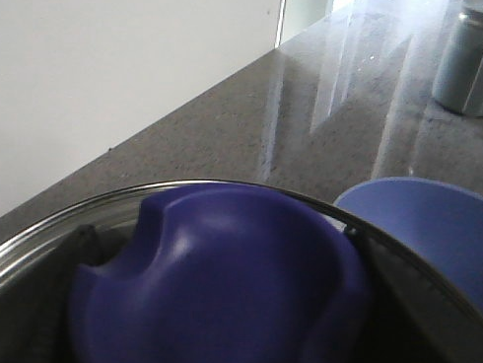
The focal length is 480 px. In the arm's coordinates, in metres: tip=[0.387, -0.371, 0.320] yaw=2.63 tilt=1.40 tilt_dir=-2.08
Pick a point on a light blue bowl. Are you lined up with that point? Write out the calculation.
Light blue bowl: pixel (476, 243)
Where the gripper would land if lowered vertically: (220, 263)
Gap right in the picture ≈ 0.194 m
Gap up in the picture ≈ 0.186 m
Picture right, in the arm's axes = (cos(yaw), sin(yaw)) = (cos(2.63), sin(2.63)) = (-0.872, 0.490)
Picture up, in the arm's axes = (-sin(yaw), cos(yaw)) = (-0.490, -0.872)
Move = gap right · picture right + gap up · picture up = 0.194 · (-0.872, 0.490) + 0.186 · (-0.490, -0.872) = (-0.260, -0.067) m
Target = tip + move = (0.387, -0.371) + (-0.260, -0.067) = (0.127, -0.438) m
Distance to move = √((-0.260)² + (-0.067)²) = 0.268 m
Lined up (within 0.02 m)? 0.268 ≥ 0.02, so no
